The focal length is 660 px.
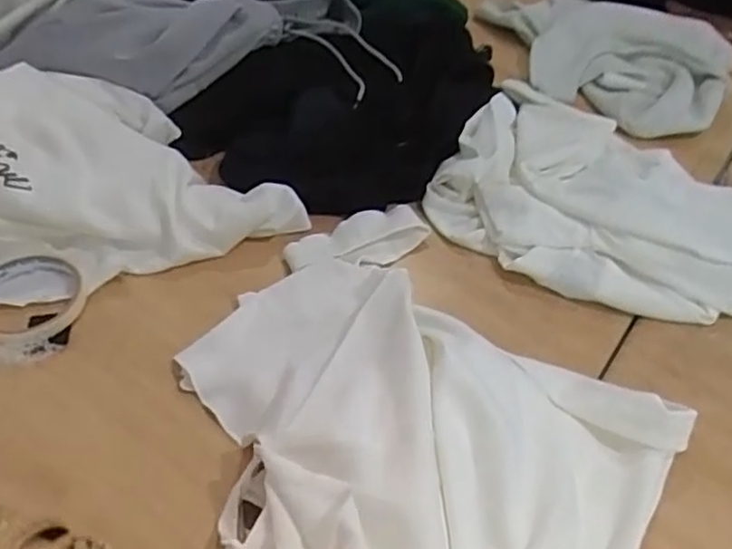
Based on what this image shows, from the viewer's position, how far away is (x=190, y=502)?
1.489 feet

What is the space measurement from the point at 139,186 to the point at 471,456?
1.285ft

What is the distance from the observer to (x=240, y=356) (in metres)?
0.52

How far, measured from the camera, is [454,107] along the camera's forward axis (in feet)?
2.33

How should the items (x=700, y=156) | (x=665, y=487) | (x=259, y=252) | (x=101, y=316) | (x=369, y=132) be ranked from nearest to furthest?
1. (x=665, y=487)
2. (x=101, y=316)
3. (x=259, y=252)
4. (x=369, y=132)
5. (x=700, y=156)

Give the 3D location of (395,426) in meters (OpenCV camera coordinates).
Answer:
(0.018, 0.092, 0.398)

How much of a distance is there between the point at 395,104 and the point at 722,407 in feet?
1.46

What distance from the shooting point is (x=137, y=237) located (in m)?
0.60

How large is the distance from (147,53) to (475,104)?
1.155ft

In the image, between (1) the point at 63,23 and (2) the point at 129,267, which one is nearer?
(2) the point at 129,267

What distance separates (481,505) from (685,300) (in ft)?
1.02

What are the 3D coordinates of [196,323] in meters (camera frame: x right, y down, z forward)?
(-0.140, 0.041, 0.549)

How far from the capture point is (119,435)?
48.9 centimetres

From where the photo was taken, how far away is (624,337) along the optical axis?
57.1 centimetres

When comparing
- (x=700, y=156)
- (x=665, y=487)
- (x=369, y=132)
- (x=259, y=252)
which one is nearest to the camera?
(x=665, y=487)

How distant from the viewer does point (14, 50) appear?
0.69 metres

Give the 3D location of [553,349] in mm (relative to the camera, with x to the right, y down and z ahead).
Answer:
(164, 65, 569)

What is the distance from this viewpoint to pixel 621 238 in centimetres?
60.3

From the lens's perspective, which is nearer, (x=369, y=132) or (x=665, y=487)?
(x=665, y=487)

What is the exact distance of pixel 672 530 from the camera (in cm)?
44.6

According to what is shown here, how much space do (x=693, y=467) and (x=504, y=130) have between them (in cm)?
41.3

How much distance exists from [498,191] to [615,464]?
0.30m

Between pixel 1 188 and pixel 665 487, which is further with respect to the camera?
pixel 1 188
